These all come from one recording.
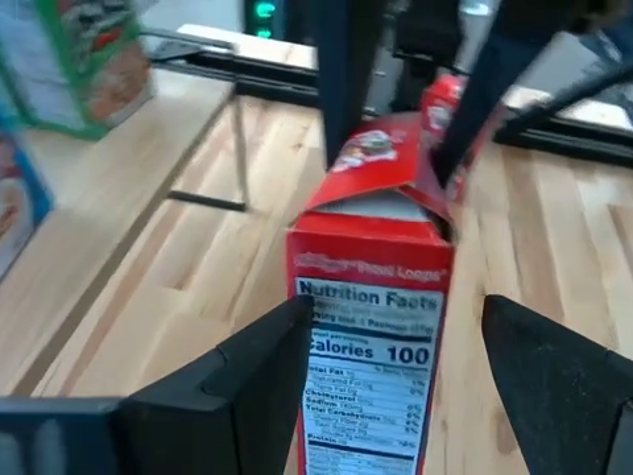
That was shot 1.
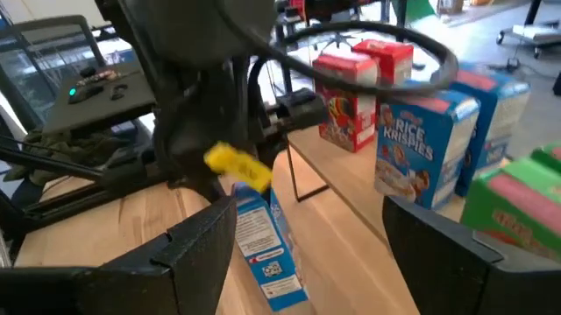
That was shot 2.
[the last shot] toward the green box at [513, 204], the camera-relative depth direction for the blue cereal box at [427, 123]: closer
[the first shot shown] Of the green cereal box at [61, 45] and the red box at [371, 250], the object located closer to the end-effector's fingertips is the red box.
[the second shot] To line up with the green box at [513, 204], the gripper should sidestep right.
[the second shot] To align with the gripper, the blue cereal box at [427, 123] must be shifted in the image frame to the left.
